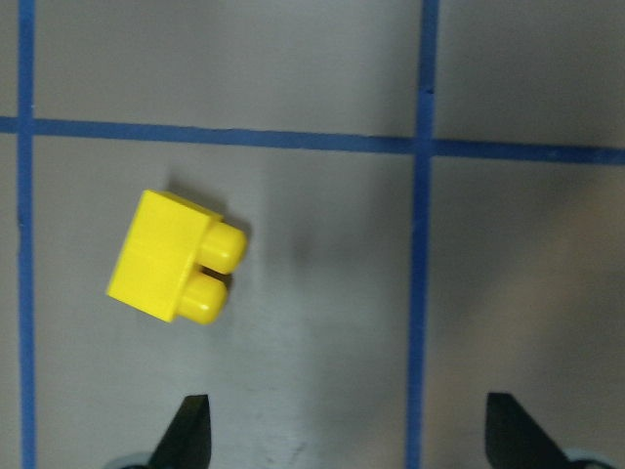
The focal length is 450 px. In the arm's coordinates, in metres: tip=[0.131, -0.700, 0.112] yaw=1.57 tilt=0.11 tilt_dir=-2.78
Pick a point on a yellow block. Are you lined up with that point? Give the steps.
Yellow block: pixel (177, 236)
Where the gripper would land: (345, 331)
Gap right in the image ≈ -0.089 m
Gap up in the image ≈ 0.059 m
Image right, in the arm's axes = (cos(yaw), sin(yaw)) = (cos(1.57), sin(1.57)) = (0.001, 1.000)
Image up, in the arm's axes = (-sin(yaw), cos(yaw)) = (-1.000, 0.001)
Move = gap right × image right + gap up × image up = -0.089 × (0.001, 1.000) + 0.059 × (-1.000, 0.001) = (-0.059, -0.089) m
New position = tip + move = (0.131, -0.700) + (-0.059, -0.089) = (0.072, -0.789) m
Distance to move = √((-0.059)² + (-0.089)²) = 0.107 m
Lined up (within 0.02 m)? 0.107 ≥ 0.02, so no
